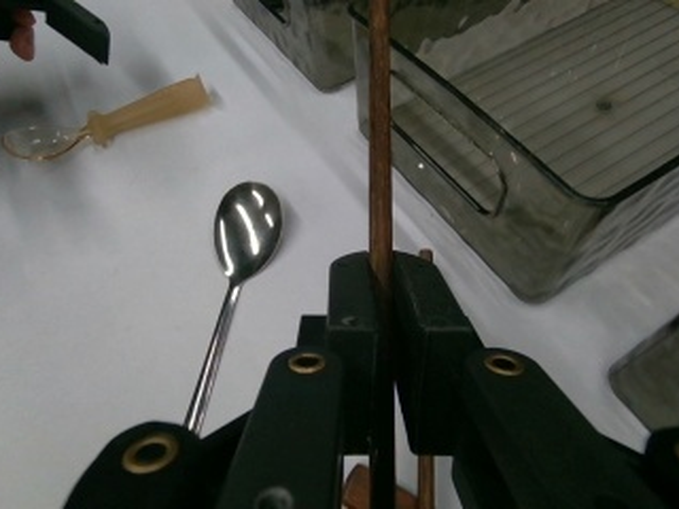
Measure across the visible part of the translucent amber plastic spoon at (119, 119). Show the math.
Real size ≈ 13.6 cm
Edge pixels: (9, 152), (207, 94)
Size in the image = √((207 - 9)² + (152 - 94)²) = 206 px
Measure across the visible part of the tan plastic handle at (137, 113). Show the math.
Real size ≈ 7.6 cm
Edge pixels: (89, 132), (202, 88)
Size in the image = √((202 - 89)² + (132 - 88)²) = 121 px
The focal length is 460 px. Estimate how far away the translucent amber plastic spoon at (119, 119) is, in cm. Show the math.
Depth = focal length · real size / size in the image = 460 · 13.6 / 206 = 30.4 cm
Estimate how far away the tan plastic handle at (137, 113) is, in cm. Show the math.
Depth = focal length · real size / size in the image = 460 · 7.6 / 121 = 28.9 cm
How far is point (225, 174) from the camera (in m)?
0.273
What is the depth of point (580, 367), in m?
0.193
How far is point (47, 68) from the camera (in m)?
0.352
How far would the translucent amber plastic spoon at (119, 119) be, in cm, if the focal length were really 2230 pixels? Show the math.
Depth = focal length · real size / size in the image = 2230 · 13.6 / 206 = 147.2 cm
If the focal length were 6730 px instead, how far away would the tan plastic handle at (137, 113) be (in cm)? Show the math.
Depth = focal length · real size / size in the image = 6730 · 7.6 / 121 = 422.7 cm
